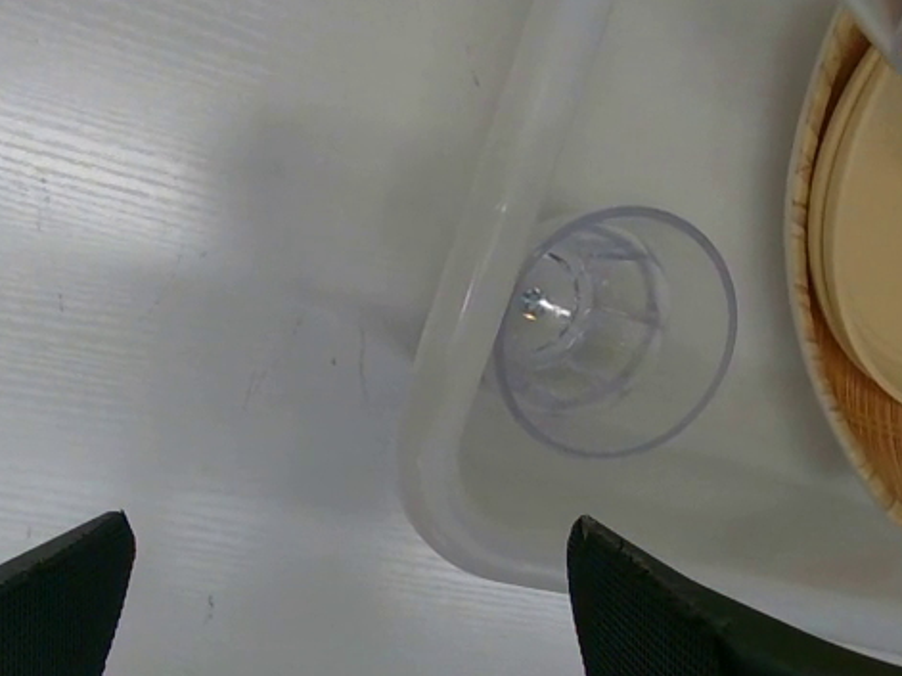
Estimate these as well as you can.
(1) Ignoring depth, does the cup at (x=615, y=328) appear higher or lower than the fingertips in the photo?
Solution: Higher.
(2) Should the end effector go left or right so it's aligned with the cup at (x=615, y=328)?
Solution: Right.
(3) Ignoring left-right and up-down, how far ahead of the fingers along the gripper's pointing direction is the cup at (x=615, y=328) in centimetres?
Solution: 17.3 cm.
